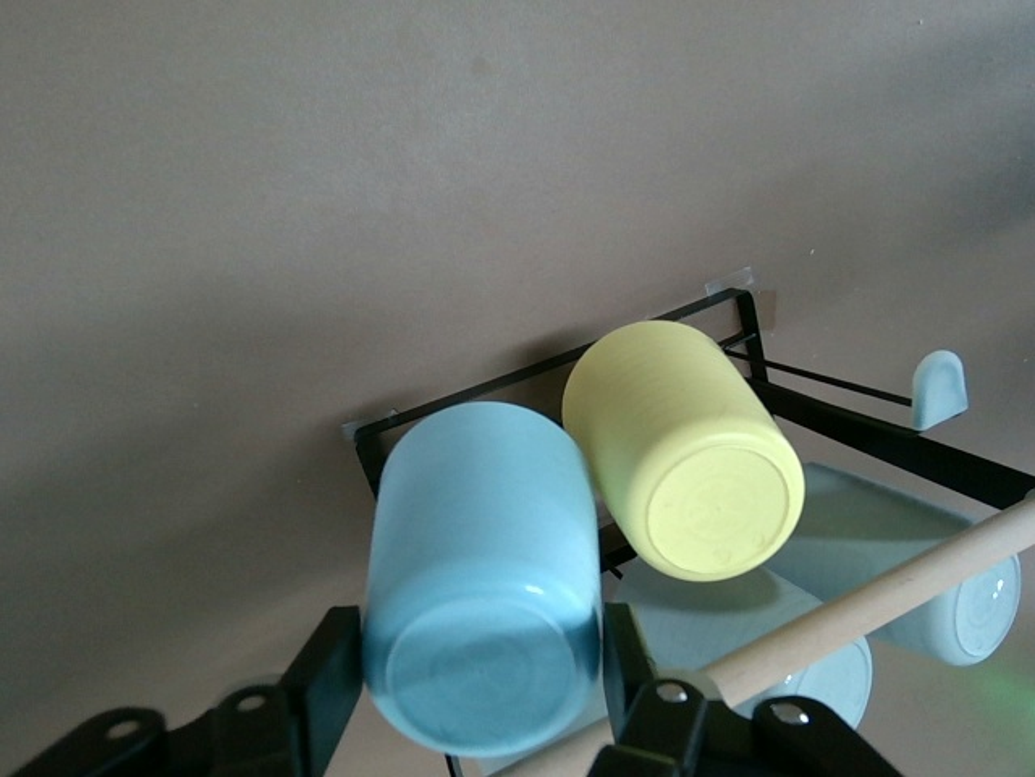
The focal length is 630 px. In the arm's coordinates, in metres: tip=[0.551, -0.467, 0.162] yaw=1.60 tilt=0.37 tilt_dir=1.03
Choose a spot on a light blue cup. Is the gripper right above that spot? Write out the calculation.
Light blue cup: at (482, 581)
Going straight down, the gripper lands at: (483, 632)
Error right in the picture ≈ -0.005 m
Error up in the picture ≈ 0.030 m
Picture right, in the arm's axes = (cos(yaw), sin(yaw)) = (cos(1.60), sin(1.60)) = (-0.029, 1.000)
Picture up, in the arm's axes = (-sin(yaw), cos(yaw)) = (-1.000, -0.029)
Move = error right · picture right + error up · picture up = -0.005 · (-0.029, 1.000) + 0.030 · (-1.000, -0.029) = (-0.030, -0.006) m
Goal = tip + move = (0.551, -0.467) + (-0.030, -0.006) = (0.521, -0.473) m
Distance to move = √((-0.030)² + (-0.006)²) = 0.031 m
Lined up (within 0.02 m)? 0.031 ≥ 0.02, so no
